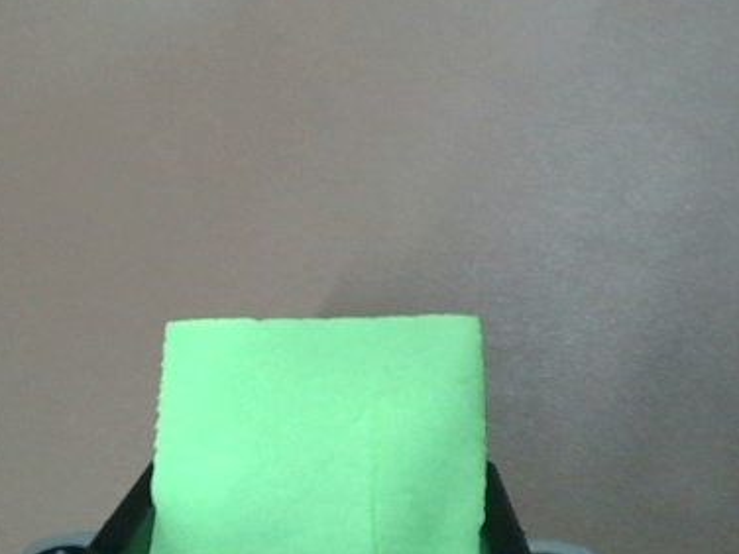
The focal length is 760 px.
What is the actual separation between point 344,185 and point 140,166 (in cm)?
7.2

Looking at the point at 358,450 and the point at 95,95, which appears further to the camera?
the point at 95,95

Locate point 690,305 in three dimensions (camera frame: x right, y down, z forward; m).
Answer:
(0.090, 0.008, 0.214)

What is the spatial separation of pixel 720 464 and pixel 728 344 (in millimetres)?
33

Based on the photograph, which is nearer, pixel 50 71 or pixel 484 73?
pixel 484 73

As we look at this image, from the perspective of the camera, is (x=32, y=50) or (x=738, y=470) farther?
(x=32, y=50)

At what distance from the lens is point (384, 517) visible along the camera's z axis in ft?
0.43

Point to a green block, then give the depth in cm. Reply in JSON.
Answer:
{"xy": [321, 496], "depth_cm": 13.3}

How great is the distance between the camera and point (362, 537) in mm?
130

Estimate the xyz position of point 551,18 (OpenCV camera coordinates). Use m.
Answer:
(0.064, -0.091, 0.262)

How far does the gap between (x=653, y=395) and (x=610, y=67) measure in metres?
0.11

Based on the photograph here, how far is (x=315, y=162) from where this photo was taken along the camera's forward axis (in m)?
0.25

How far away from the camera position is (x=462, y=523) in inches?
5.15

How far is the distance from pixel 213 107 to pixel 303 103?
32 mm

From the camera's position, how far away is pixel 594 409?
0.20m

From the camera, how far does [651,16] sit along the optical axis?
0.845 feet

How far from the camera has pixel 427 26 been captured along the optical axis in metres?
0.27

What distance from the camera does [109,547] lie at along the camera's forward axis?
12.6 centimetres
